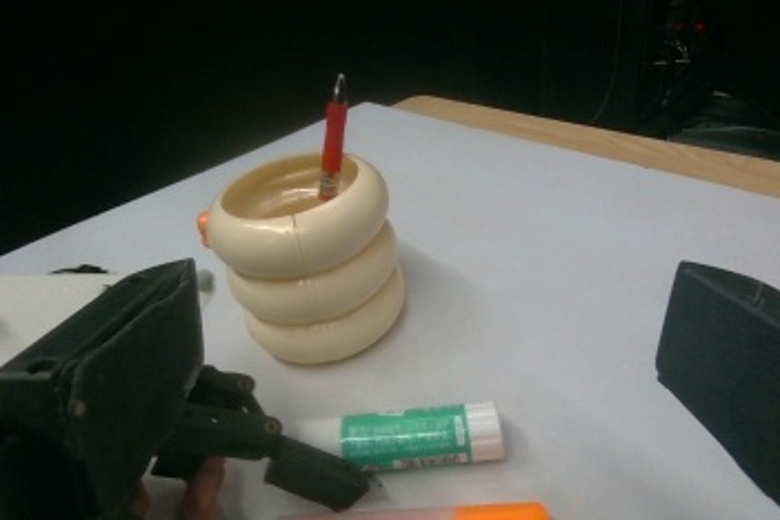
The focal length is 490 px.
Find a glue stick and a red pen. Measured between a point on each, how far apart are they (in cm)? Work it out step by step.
Glue stick: pixel (441, 436), depth ≈ 21.0 cm
Red pen: pixel (336, 114), depth ≈ 24.8 cm
Offset across the image ≈ 15.9 cm
Depth offset = 24.8 − 21.0 = 3.8 cm
Straight-line distance = √(offset across the image² + depth offset²) = √(15.9² + 3.8²) = 16.3 cm
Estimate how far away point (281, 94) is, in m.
1.117
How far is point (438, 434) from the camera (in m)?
0.210
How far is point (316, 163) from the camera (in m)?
0.305
